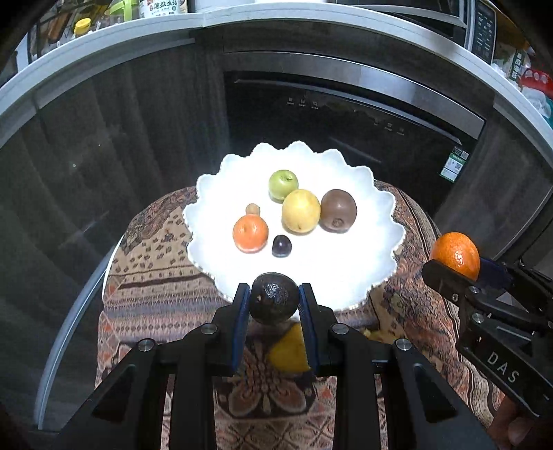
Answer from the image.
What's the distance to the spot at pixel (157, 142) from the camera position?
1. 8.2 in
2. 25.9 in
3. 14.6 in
3.
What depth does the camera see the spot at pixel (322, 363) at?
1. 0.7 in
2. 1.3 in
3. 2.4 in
3.
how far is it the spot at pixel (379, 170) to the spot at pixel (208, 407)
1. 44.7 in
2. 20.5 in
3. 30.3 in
2.
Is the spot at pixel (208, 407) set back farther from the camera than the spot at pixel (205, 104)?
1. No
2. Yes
1.
